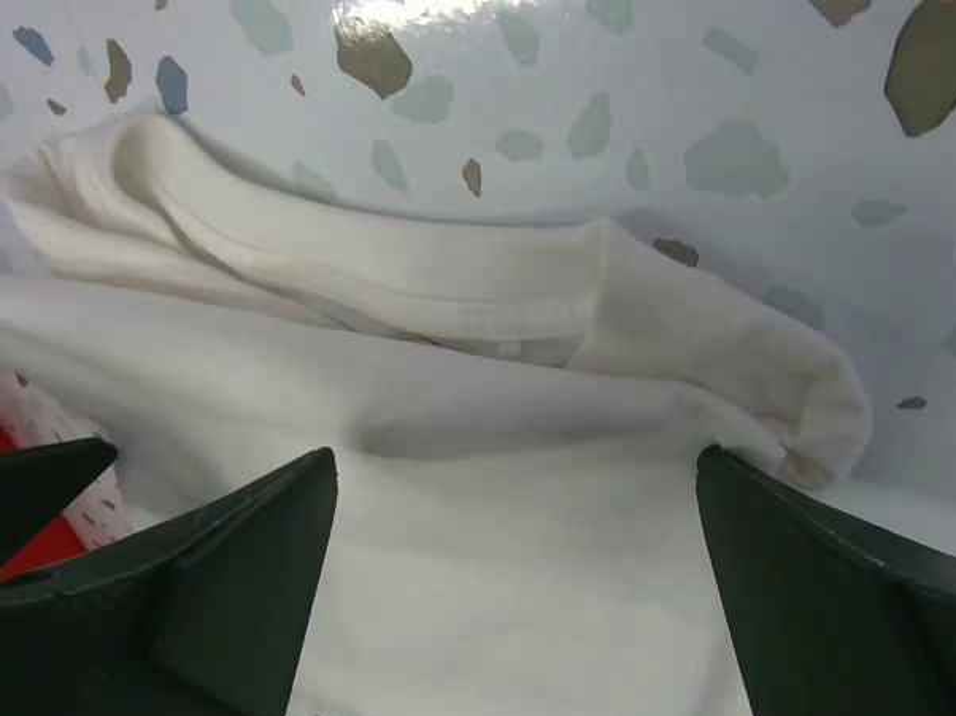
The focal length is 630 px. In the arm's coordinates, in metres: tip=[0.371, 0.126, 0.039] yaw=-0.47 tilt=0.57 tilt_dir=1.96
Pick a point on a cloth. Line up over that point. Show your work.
Cloth: at (516, 604)
Where the gripper would land: (528, 449)
Error right in the picture ≈ -0.005 m
Error up in the picture ≈ -0.060 m
Picture right, in the arm's axes = (cos(yaw), sin(yaw)) = (cos(-0.47), sin(-0.47)) = (0.892, -0.453)
Picture up, in the arm's axes = (-sin(yaw), cos(yaw)) = (0.453, 0.892)
Move = error right × picture right + error up × picture up = -0.005 × (0.892, -0.453) + (-0.060) × (0.453, 0.892) = (-0.032, -0.051) m
Target = tip + move = (0.371, 0.126) + (-0.032, -0.051) = (0.339, 0.075) m
Length of the move = √((-0.032)² + (-0.051)²) = 0.060 m
Lined up to begin with (within 0.02 m)? 0.060 ≥ 0.02, so no
